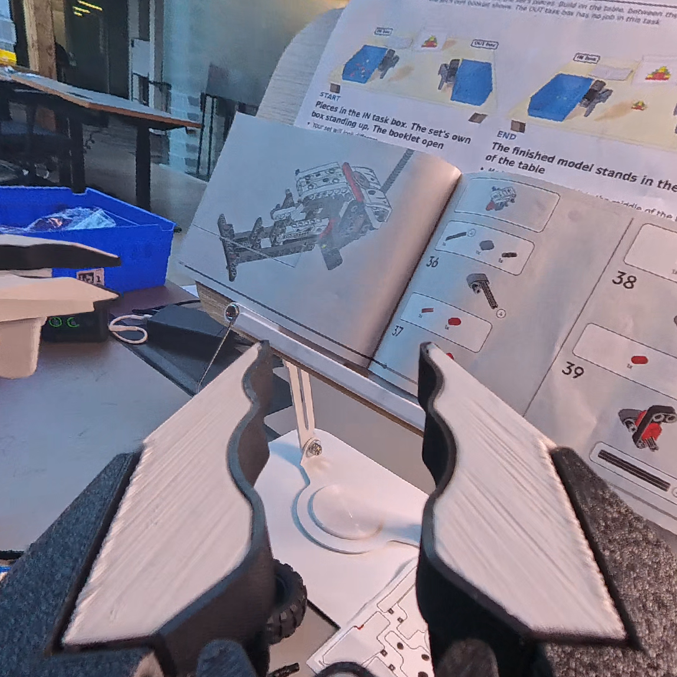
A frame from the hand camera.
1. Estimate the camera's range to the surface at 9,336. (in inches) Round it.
Roughly 10 in.
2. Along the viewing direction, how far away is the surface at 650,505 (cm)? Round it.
Roughly 20 cm.
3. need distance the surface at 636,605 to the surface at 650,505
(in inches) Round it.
Roughly 7 in.
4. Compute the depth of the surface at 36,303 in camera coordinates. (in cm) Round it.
Roughly 25 cm.
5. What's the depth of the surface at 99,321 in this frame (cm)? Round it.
Roughly 57 cm.
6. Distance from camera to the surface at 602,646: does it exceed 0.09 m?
No.
